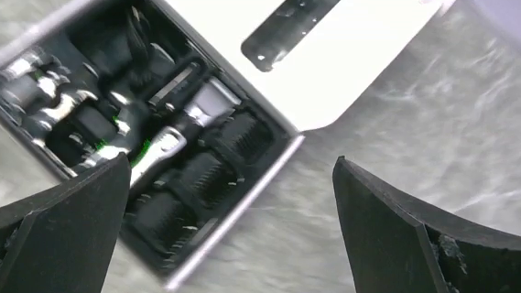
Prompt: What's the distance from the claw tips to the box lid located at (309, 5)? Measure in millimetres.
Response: 306 millimetres

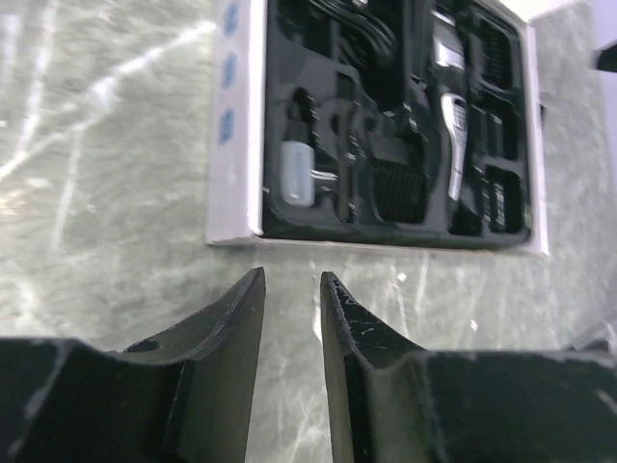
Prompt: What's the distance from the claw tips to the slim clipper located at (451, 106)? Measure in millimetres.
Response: 199 millimetres

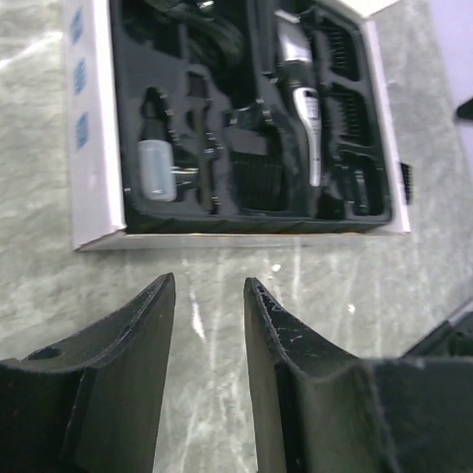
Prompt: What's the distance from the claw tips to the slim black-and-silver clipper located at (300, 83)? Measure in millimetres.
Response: 209 millimetres

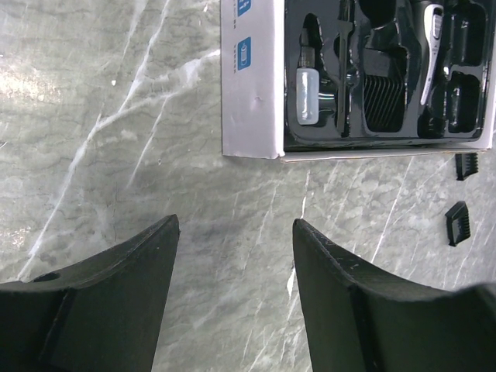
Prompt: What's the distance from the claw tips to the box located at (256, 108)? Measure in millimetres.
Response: 64 millimetres

